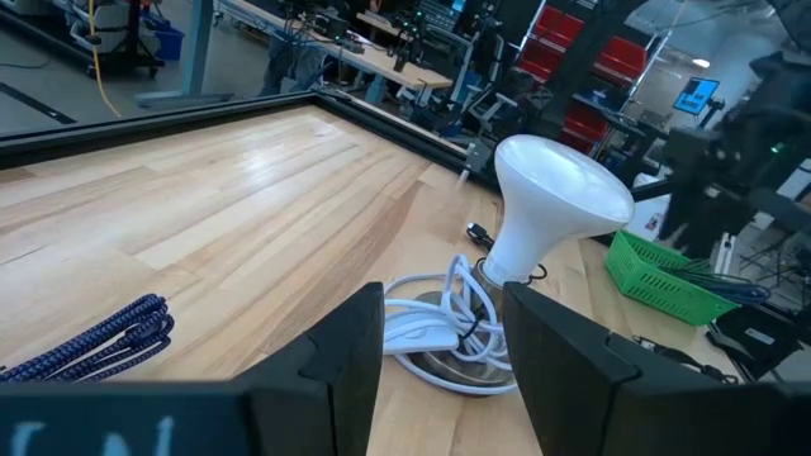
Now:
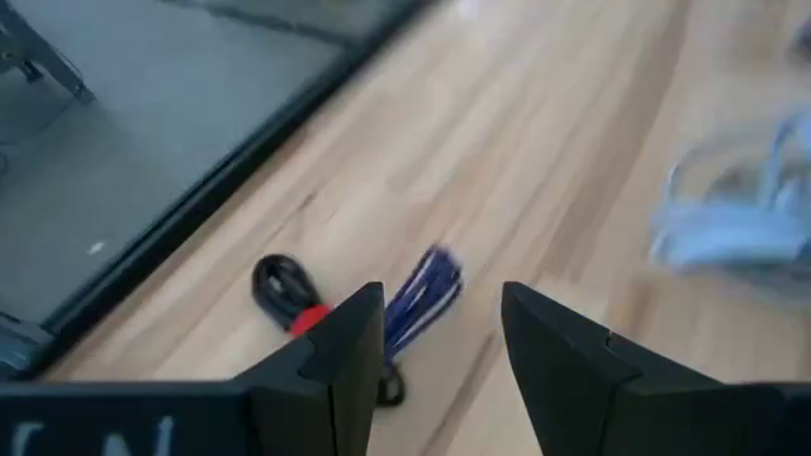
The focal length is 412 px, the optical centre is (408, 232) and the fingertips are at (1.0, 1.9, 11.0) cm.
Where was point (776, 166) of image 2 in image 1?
[449, 287]
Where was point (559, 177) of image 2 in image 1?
[298, 276]
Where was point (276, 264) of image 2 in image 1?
out of view
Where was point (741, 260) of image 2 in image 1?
[423, 350]
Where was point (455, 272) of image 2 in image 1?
[166, 325]
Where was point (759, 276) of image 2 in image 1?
[435, 363]
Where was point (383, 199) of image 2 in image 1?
[107, 252]
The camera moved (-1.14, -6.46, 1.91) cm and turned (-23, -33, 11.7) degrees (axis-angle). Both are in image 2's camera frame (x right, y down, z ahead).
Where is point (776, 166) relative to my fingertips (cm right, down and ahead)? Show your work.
In image 1: (449, 287)
Lens distortion: small
Without the rotation = (449, 287) rotated by (23, 33, -11.7) degrees = (742, 62)
Shift in y = 62 - 166 = -104 px
Pixels from centre = 62 - 232 = -170 px
Depth = (focal length * move down - pixels from centre * move ahead) / shift = (412 * (-6.46) - (-170) * 1.91) / (-104) = (-2661.52 - (-324.7)) / (-104) = -2336.82 / (-104) = 22.5 cm
Right of the camera: about 20.4 cm
Down from the camera: about -3.7 cm
Offset = (right, down, depth) - fingertips = (20.4, -3.7, 22.5) - (1.0, 1.9, 11.0) = (19.4, -5.6, 11.5) cm
Would closing now pinch that exact spot? no
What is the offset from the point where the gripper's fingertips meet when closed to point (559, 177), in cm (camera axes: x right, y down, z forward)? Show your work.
In image 1: (298, 276)
Lens distortion: small
Without the rotation = (298, 276) rotated by (23, 33, -11.7) degrees = (538, 99)
Shift in y = 99 - 177 = -78 px
Pixels from centre = 99 - 232 = -133 px
Depth = (focal length * move down - pixels from centre * move ahead) / shift = (412 * (-6.46) - (-133) * 1.91) / (-78) = (-2661.52 - (-254.03)) / (-78) = -2407.49 / (-78) = 30.9 cm
Right of the camera = (x - centre x) * depth / focal length = (559 - 408) * 30.9 / 412 = 11.3 cm
Down from the camera = (y - centre y) * depth / focal length = (177 - 232) * 30.9 / 412 = -4.1 cm
Offset = (right, down, depth) - fingertips = (11.3, -4.1, 30.9) - (1.0, 1.9, 11.0) = (10.3, -6.0, 19.9) cm
Would closing now pinch that exact spot? no
